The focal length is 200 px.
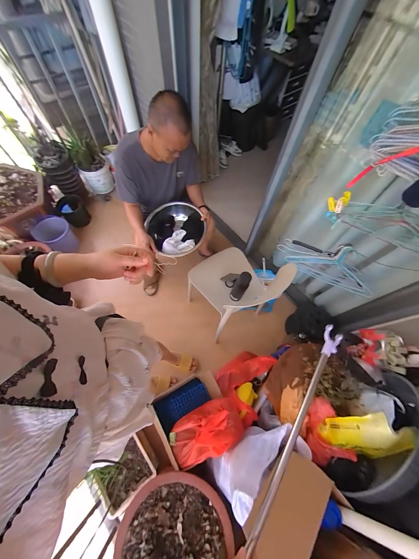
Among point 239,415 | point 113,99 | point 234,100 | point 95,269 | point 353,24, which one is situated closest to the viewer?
point 95,269

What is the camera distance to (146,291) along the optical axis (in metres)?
1.440

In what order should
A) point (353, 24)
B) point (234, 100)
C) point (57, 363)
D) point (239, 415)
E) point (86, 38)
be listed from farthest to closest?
point (234, 100) → point (86, 38) → point (239, 415) → point (353, 24) → point (57, 363)

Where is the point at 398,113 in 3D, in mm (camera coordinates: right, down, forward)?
(529, -463, 570)

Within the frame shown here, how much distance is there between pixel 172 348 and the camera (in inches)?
53.66

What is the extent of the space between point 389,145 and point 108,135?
1801 millimetres

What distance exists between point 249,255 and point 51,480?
141.6 centimetres

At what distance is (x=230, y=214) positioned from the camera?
1817 mm

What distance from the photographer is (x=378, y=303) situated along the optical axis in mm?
998

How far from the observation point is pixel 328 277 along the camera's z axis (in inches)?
42.33

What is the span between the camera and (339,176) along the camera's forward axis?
37.95 inches

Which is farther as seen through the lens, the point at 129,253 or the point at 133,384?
the point at 133,384

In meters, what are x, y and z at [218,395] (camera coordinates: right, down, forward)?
(0.044, 0.545, 0.959)

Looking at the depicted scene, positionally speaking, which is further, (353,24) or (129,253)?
(353,24)

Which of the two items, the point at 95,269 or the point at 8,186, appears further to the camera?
the point at 8,186

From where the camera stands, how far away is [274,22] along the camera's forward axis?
1518 millimetres

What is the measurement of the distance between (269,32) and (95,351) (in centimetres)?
238.0

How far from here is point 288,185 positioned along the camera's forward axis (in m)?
1.129

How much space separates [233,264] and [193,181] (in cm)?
57.1

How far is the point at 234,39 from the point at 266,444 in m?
2.249

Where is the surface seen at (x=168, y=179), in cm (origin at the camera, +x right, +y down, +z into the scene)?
(-23.3, -56.8, 115.2)

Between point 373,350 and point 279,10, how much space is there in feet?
7.430

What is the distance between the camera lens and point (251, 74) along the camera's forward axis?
1.570 m
